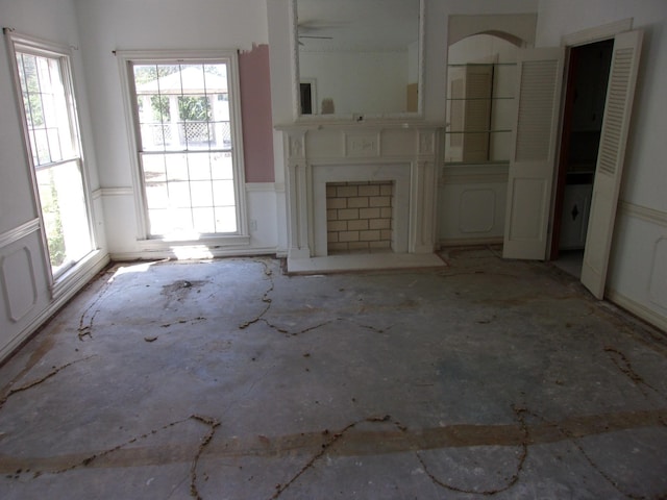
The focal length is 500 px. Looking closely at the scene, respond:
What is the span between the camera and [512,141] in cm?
504

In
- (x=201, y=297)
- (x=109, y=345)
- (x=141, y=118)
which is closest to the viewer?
(x=109, y=345)

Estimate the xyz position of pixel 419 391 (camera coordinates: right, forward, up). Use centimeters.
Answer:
(51, 297, -83)

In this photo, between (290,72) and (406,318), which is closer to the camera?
(406,318)

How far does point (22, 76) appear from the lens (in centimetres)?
404

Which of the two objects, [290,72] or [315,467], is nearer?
[315,467]

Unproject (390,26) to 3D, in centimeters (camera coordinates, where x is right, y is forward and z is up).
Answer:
(57, 506, 225)

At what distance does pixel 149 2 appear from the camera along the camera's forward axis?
498cm

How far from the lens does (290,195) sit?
5281mm

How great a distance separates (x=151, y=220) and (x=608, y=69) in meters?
5.23

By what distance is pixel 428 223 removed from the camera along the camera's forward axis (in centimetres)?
554

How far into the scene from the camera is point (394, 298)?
172 inches

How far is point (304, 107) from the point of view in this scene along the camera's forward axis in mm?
5117

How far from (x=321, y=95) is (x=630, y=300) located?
3.34m

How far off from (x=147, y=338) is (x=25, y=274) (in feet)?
3.44

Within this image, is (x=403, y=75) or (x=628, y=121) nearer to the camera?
(x=628, y=121)

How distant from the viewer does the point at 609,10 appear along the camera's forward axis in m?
4.10

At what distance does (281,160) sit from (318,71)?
0.98 meters

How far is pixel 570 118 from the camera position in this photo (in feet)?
16.1

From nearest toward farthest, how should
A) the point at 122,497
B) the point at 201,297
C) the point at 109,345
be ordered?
the point at 122,497 → the point at 109,345 → the point at 201,297

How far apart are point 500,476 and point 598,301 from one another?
2498mm

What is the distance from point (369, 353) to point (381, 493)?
49.8 inches

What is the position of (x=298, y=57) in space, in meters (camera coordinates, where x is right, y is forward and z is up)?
(-0.35, 4.98, 1.90)
